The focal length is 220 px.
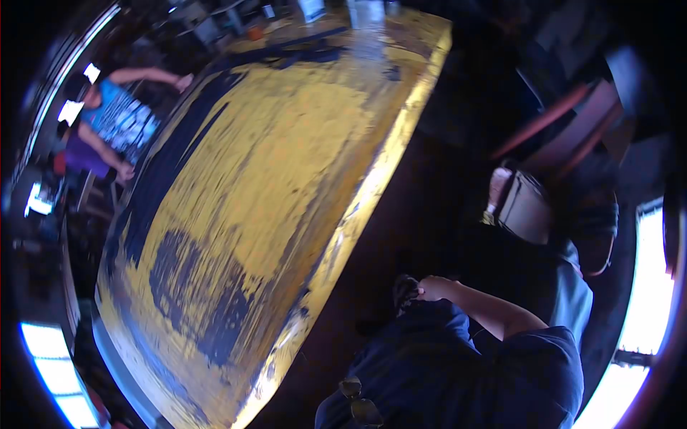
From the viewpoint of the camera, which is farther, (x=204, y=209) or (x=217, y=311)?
(x=204, y=209)

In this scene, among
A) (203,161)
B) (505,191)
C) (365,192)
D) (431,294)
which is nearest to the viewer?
(431,294)

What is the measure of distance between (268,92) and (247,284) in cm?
65.1

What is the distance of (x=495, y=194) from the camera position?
77.2 centimetres

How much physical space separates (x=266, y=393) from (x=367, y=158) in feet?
2.362

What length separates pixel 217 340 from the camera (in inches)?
19.25

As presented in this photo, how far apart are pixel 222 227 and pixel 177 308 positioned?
0.329m

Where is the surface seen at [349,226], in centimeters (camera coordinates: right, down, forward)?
(1.1, 0.4, 53.8)

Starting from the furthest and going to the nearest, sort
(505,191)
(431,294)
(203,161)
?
(505,191)
(203,161)
(431,294)

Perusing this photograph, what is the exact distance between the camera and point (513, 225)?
72.4cm

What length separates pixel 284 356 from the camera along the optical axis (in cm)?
49.0

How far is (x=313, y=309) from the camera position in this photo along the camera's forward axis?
0.505 meters

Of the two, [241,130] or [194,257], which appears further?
[241,130]

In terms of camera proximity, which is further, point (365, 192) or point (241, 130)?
point (241, 130)

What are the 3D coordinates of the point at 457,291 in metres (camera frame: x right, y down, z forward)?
(0.249, 0.149, 0.426)

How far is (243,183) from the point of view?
1.892 feet

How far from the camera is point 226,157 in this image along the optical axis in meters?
0.610

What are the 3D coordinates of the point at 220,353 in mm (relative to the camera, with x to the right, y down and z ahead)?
(-357, 372, 478)

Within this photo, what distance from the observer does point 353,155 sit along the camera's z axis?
55.1cm

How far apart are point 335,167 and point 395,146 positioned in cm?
17.5

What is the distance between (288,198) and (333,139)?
203mm

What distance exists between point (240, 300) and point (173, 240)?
1.122 ft

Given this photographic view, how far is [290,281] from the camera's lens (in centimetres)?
50.0
